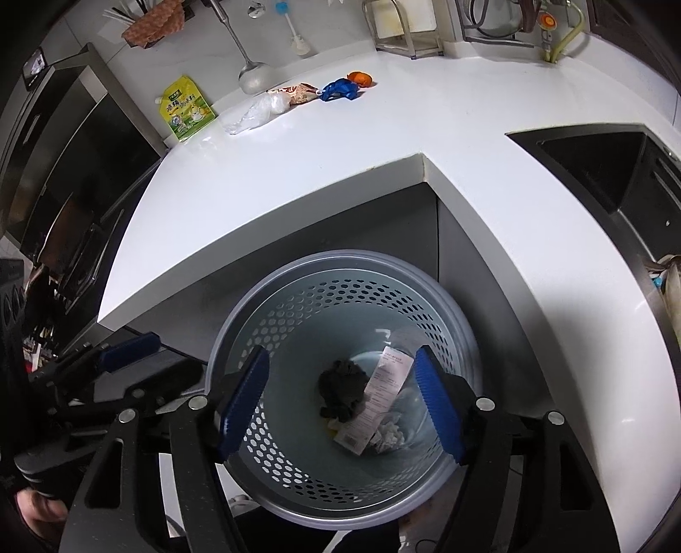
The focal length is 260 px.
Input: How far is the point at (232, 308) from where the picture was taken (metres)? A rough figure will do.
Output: 0.36
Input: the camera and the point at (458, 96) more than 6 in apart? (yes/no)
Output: yes
